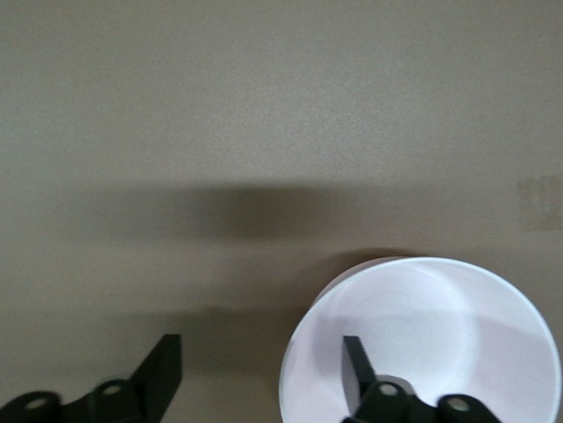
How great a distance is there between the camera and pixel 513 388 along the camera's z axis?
0.547 ft

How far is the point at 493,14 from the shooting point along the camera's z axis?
16.8 centimetres

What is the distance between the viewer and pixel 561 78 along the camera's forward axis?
0.562ft

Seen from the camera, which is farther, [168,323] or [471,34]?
[168,323]

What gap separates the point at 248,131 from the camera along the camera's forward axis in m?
0.180

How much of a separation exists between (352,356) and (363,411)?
0.037m

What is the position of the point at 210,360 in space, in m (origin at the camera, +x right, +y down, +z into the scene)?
(-0.040, 0.084, 0.201)

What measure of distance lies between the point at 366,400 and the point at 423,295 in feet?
0.328

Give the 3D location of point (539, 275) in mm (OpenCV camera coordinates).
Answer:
(137, 34, 186)

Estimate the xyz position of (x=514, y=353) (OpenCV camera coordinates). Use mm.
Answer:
(112, 68, 167)

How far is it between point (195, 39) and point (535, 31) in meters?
0.164

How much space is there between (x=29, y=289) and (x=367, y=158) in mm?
198

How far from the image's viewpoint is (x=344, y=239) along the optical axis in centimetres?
18.8

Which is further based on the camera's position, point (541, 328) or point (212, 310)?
point (212, 310)

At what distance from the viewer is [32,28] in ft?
0.576

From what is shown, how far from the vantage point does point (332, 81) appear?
0.175m

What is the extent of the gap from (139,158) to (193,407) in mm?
145

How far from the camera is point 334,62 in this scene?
0.174 meters

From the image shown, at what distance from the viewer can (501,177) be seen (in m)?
0.179

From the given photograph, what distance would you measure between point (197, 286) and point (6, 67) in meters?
0.146
